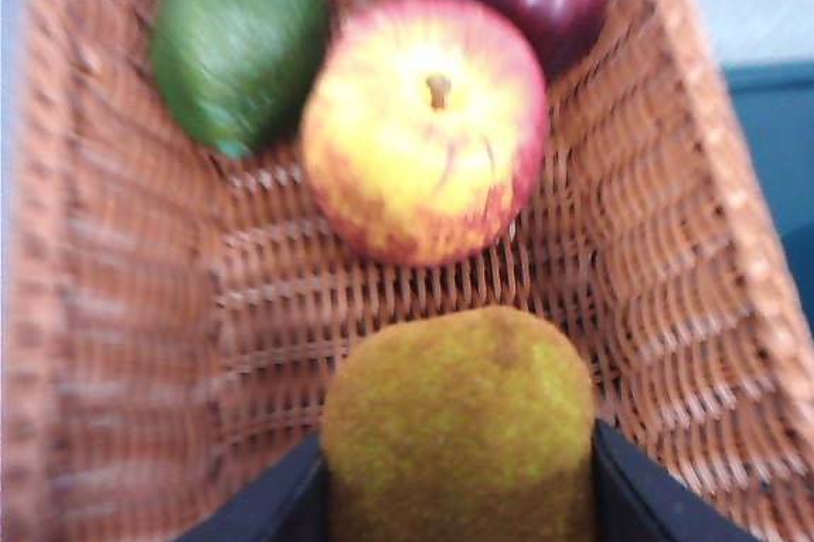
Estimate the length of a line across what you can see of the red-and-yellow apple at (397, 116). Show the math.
True size ≈ 6.4 cm
Edges: (316, 82), (536, 176)
Size in pixels = √((536 - 316)² + (176 - 82)²) = 239 px
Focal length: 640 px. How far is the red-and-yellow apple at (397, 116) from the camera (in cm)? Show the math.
Depth = focal length · true size / size in pixels = 640 · 6.4 / 239 = 17.1 cm
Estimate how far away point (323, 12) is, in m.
0.21
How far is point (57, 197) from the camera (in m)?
0.17
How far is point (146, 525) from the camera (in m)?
0.17
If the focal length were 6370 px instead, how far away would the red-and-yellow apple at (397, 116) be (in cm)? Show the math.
Depth = focal length · true size / size in pixels = 6370 · 6.4 / 239 = 170.6 cm
